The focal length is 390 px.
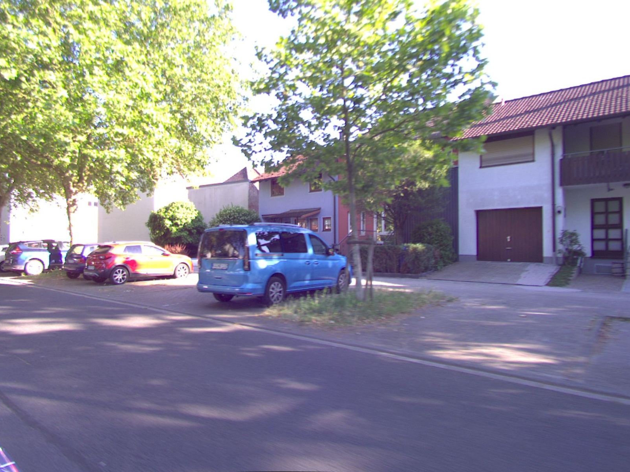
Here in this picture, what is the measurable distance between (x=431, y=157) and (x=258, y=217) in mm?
20660

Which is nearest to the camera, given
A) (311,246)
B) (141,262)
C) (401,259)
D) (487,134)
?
(487,134)

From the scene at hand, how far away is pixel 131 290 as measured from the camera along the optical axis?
1187cm

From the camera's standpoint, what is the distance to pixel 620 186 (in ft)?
50.2

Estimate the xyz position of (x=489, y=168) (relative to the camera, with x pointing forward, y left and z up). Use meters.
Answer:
(16.74, -7.13, 2.72)

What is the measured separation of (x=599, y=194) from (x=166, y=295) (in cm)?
1597

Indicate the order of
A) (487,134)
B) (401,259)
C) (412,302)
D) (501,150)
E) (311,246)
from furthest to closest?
1. (501,150)
2. (401,259)
3. (311,246)
4. (412,302)
5. (487,134)

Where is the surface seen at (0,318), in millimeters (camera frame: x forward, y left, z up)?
(7650, 6487, -1647)

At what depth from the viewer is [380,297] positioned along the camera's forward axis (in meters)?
8.94

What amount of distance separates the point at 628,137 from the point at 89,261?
19903 millimetres

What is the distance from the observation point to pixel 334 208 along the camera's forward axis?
80.0 ft

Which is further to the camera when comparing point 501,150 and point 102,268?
point 501,150

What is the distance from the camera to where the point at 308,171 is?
10439 millimetres

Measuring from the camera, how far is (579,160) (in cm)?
1487

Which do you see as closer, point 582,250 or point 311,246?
point 311,246

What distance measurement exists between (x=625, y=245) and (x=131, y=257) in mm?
17969

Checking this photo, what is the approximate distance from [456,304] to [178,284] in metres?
8.97

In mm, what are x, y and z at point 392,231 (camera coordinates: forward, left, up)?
(19467, -3732, 224)

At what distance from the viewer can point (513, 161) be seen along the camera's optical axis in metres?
16.3

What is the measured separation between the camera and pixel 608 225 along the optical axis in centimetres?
1556

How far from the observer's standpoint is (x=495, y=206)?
1661cm

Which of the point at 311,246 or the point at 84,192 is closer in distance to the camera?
the point at 311,246

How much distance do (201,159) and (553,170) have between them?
14638 millimetres
